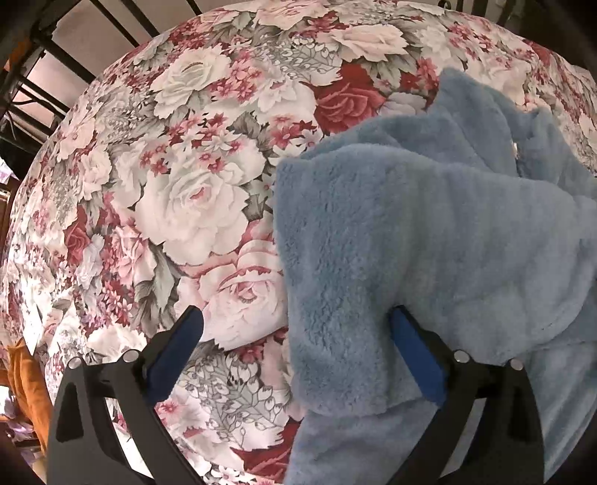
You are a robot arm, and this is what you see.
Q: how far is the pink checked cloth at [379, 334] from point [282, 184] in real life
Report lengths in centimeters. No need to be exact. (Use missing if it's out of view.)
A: missing
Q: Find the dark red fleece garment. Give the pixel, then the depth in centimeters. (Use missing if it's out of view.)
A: missing
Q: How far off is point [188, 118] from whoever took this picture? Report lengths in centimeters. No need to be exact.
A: It's 18 cm away.
